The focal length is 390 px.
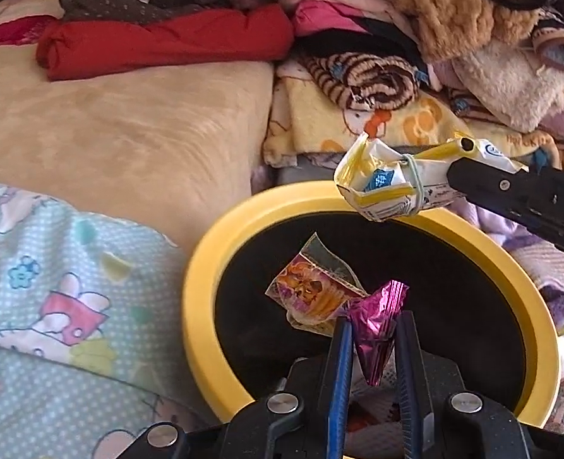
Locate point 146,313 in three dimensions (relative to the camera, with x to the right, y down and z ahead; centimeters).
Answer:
(-9.8, 5.7, 26.1)

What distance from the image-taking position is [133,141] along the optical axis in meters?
0.44

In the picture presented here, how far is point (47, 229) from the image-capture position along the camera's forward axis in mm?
275

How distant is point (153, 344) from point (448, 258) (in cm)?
26.7

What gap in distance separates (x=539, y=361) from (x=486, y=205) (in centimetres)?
13.9

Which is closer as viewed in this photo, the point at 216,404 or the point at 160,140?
the point at 216,404

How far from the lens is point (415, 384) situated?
8.1 cm

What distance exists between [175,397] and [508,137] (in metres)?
0.83

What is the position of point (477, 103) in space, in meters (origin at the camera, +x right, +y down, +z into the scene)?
(0.407, -0.278, 0.729)

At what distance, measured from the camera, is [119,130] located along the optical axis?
46.4cm

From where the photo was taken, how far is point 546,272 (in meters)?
0.45

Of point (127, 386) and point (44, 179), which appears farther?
point (44, 179)

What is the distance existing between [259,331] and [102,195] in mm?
214

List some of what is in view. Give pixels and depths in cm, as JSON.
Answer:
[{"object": "yellow-rimmed bin", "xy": [209, 278], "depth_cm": 25.2}, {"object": "crumpled pink foil wrapper", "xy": [378, 325], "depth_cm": 11.4}]

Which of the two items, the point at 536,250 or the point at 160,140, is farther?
the point at 536,250

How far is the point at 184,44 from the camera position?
2.179 ft

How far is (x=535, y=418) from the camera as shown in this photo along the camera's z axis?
18.1 centimetres

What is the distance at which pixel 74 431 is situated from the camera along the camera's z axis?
0.18 m
